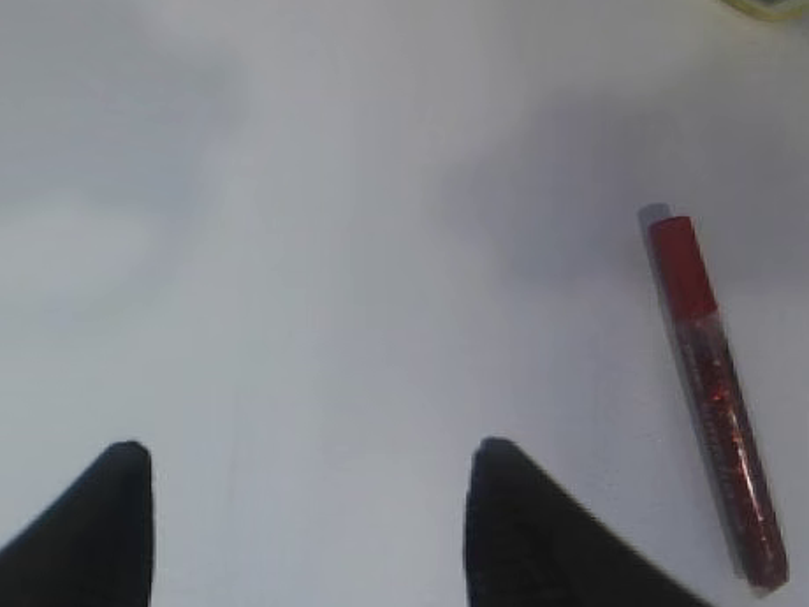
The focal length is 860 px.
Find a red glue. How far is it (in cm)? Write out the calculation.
Location: (716, 396)
Opposite edges: (666, 218), (772, 591)
Size in pixels = sqrt((772 - 666)^2 + (591 - 218)^2) = 388 px
True size: about 12.7 cm
Distance from the camera = focal length * true size / size in pixels = 860 * 12.7 / 388 = 28.1 cm
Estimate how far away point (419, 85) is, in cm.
28.3
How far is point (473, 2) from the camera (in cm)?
28.5
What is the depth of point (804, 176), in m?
0.297
